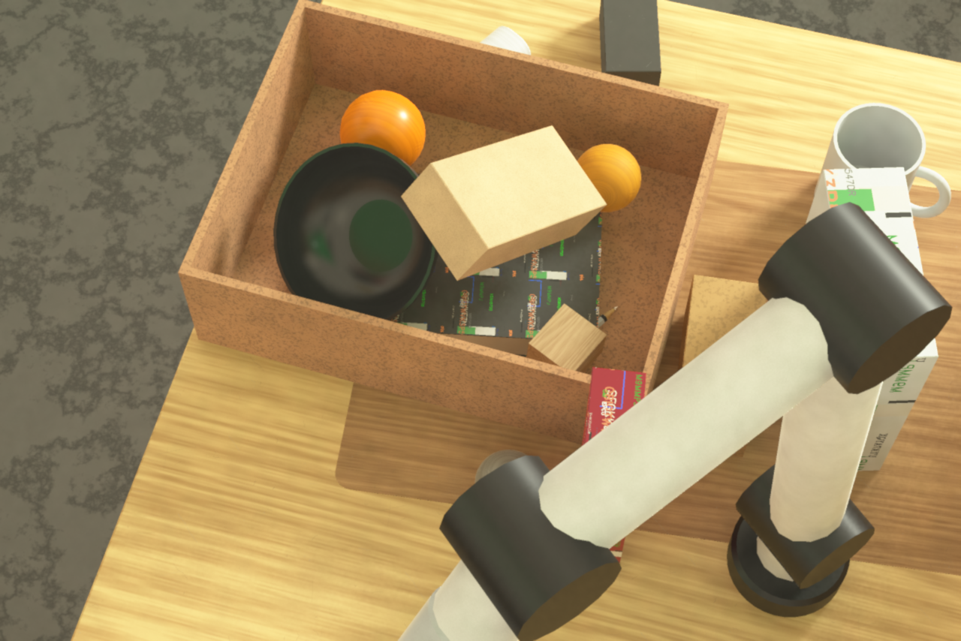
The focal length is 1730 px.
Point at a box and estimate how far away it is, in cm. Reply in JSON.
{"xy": [631, 40], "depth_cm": 164.6}
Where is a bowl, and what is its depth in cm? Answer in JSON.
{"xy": [353, 232], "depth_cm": 152.8}
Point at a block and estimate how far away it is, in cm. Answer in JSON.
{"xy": [567, 341], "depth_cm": 146.5}
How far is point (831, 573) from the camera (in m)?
1.376
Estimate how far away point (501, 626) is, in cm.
101.6
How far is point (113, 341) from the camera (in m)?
2.462
